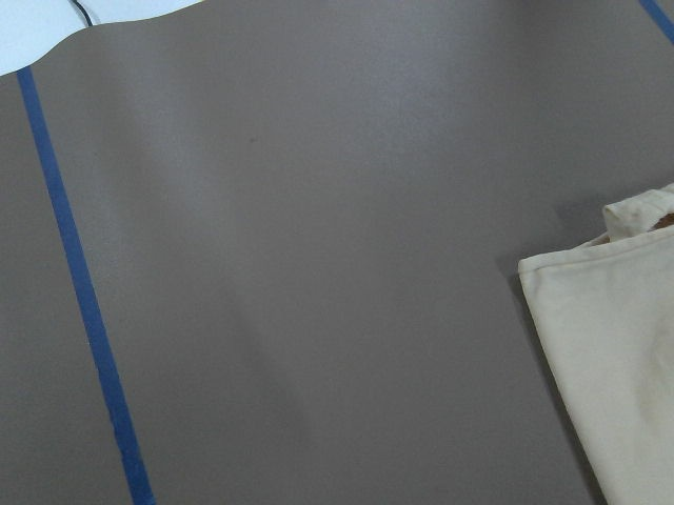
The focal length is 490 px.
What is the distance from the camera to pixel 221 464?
247mm

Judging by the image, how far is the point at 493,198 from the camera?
0.29 m

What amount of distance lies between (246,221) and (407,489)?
16.8 centimetres

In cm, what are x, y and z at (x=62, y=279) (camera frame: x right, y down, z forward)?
(-15.7, 1.4, 28.0)

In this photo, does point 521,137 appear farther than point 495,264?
Yes

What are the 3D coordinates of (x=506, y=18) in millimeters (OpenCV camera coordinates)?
(112, -158, 326)

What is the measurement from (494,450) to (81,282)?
241mm

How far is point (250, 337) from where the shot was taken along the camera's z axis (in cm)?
26.7

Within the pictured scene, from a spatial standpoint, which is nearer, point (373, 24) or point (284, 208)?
point (284, 208)

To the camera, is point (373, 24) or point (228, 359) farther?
point (373, 24)

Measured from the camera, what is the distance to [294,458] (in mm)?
247

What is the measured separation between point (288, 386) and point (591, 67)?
27.2 centimetres

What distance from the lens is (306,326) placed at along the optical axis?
267 millimetres

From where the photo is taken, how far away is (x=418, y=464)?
24.4cm

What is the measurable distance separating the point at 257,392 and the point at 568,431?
160mm

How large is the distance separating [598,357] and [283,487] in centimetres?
17.5

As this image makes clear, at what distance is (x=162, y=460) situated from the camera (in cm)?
24.9

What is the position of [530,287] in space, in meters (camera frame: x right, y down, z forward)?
(0.105, 0.018, 0.268)

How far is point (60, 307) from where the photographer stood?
0.28 m

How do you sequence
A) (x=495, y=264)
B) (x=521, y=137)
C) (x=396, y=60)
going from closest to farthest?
1. (x=495, y=264)
2. (x=521, y=137)
3. (x=396, y=60)

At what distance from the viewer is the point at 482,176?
0.29 metres

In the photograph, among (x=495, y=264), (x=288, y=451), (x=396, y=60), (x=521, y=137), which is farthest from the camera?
(x=396, y=60)

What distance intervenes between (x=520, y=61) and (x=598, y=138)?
0.229 ft
